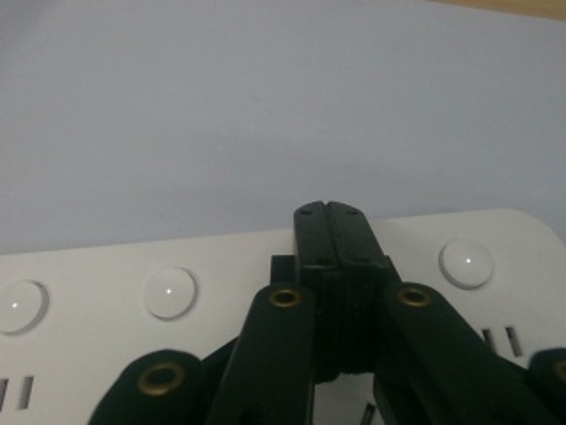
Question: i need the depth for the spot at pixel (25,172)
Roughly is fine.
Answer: 16 centimetres.

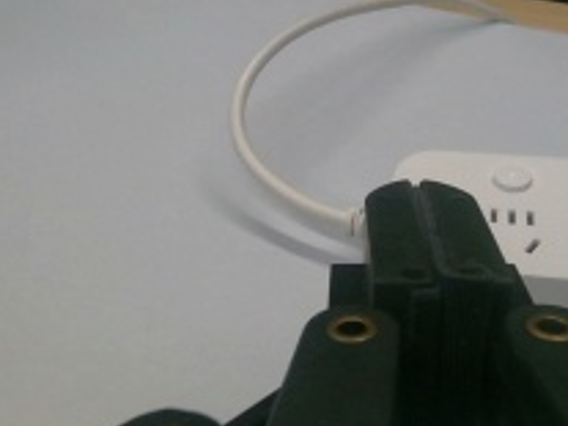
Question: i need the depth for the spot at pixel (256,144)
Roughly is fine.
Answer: 31 centimetres.

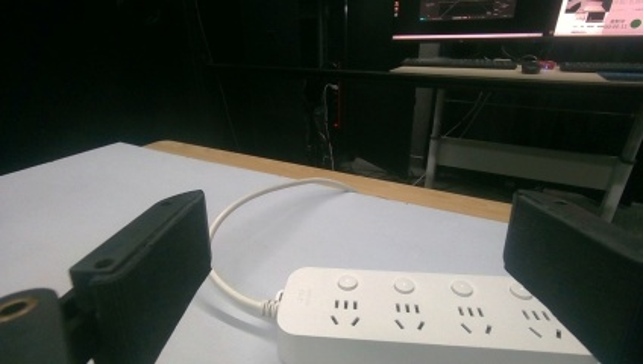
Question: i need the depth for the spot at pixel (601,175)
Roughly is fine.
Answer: 148 centimetres.

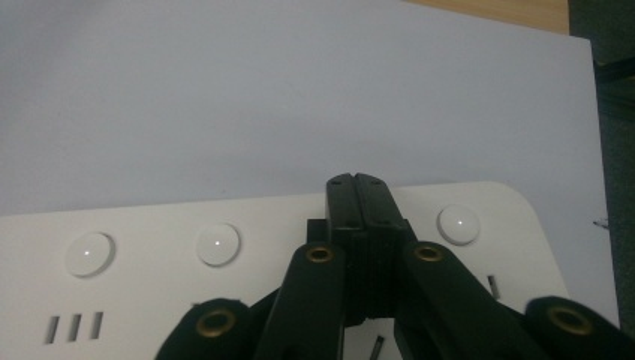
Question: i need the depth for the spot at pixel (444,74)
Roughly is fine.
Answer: 19 centimetres.

